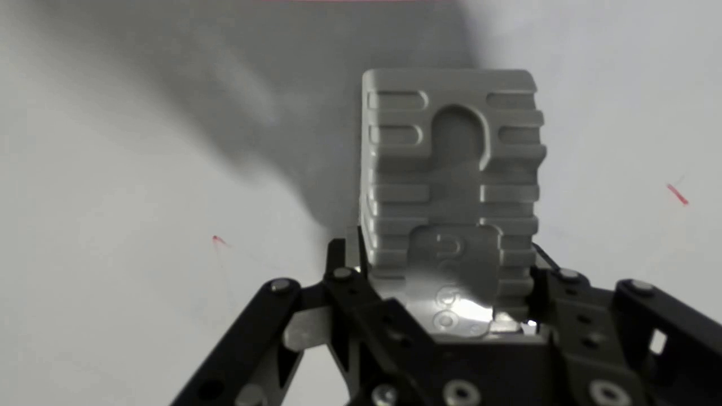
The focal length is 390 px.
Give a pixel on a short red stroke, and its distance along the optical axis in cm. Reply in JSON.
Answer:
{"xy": [677, 194], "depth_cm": 18.7}

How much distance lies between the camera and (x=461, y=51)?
15.9 cm

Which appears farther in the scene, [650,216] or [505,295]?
[650,216]

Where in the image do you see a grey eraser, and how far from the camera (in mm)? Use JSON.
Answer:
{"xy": [454, 201], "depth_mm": 124}

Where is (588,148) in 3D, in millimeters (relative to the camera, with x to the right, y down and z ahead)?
(106, -25, 176)

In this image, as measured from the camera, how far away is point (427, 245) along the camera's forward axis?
0.12m

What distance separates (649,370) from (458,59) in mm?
124

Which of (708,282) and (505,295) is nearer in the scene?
(505,295)

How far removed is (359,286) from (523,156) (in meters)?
0.06

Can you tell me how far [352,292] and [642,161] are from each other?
15.7 cm

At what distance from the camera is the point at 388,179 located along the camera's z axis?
12.2 centimetres

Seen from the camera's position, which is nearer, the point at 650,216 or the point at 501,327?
the point at 501,327

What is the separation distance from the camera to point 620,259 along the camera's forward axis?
0.20m

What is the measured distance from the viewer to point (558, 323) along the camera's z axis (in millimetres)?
94

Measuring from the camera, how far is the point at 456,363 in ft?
0.26

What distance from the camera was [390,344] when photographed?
85mm

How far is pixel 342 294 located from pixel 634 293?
3.33 inches

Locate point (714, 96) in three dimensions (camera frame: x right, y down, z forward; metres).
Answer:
(0.162, -0.048, 0.174)

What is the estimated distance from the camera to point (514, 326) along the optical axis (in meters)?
0.13
